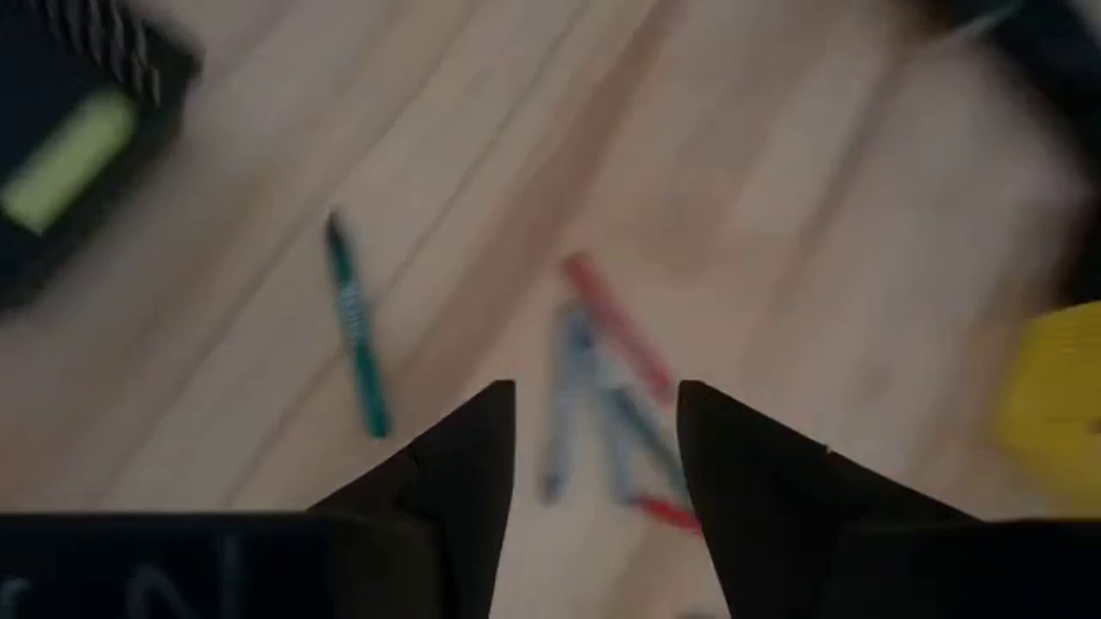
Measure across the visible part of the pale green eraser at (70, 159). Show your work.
True size ≈ 1.8 cm
Opposite edges: (47, 138), (91, 178)
Size in pixels = √((91 − 47)² + (178 − 138)²) = 59 px
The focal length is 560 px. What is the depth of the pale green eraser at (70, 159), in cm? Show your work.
Distance = focal length × true size ÷ size in pixels = 560 × 1.8 ÷ 59 = 17.1 cm
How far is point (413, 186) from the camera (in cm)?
22.3
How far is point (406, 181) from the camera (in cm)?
22.2
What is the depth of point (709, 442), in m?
0.089
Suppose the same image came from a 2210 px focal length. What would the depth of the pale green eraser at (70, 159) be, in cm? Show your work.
Distance = focal length × true size ÷ size in pixels = 2210 × 1.8 ÷ 59 = 67.4 cm
